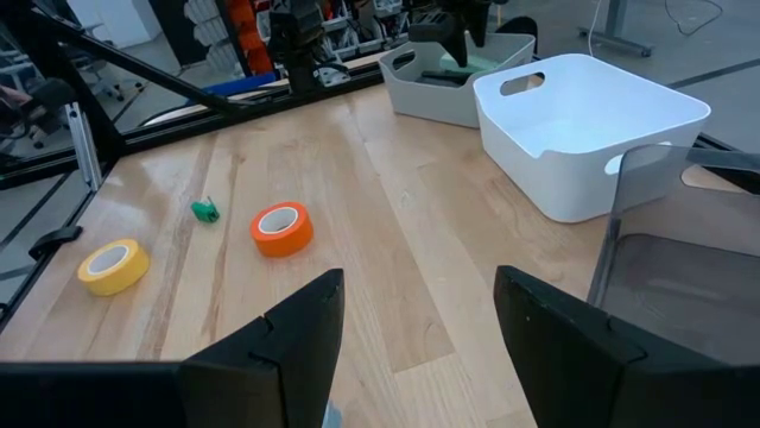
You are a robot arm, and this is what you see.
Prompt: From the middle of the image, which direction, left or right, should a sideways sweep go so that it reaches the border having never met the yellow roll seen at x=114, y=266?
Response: right

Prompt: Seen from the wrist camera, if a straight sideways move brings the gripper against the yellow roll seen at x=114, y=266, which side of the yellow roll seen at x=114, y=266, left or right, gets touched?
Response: right

